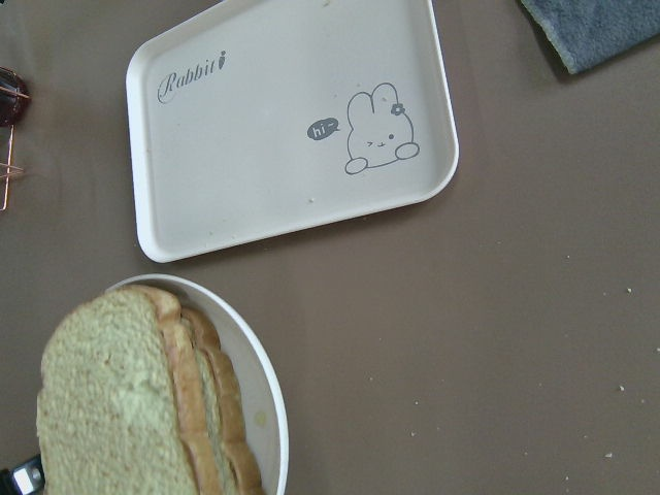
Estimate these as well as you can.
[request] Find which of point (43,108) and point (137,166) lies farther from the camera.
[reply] Point (43,108), I'd say.
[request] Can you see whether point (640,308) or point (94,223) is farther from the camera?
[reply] I think point (94,223).
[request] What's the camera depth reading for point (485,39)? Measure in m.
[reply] It's about 0.333 m away.
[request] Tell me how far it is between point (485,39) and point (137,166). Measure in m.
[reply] I get 0.335 m.
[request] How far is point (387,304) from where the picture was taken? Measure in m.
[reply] Estimated at 0.352 m.
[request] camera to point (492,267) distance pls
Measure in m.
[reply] Its depth is about 0.320 m.
